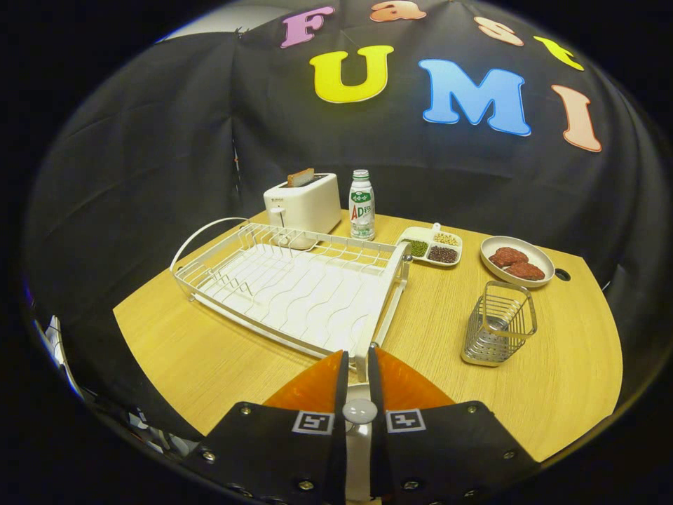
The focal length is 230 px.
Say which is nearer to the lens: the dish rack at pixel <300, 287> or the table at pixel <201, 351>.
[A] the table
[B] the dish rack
A
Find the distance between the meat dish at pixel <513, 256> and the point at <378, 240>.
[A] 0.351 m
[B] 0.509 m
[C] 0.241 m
A
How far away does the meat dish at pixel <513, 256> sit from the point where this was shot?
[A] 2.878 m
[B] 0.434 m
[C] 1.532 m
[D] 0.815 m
B
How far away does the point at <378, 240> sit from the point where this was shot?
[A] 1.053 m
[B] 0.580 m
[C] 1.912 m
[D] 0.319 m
B
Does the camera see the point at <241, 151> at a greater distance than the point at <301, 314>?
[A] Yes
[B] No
A
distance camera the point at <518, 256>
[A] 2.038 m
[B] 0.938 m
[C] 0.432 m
C
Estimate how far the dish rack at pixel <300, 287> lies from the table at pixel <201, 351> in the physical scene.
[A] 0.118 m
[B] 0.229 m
B
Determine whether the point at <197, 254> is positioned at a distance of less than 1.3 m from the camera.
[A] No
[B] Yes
B
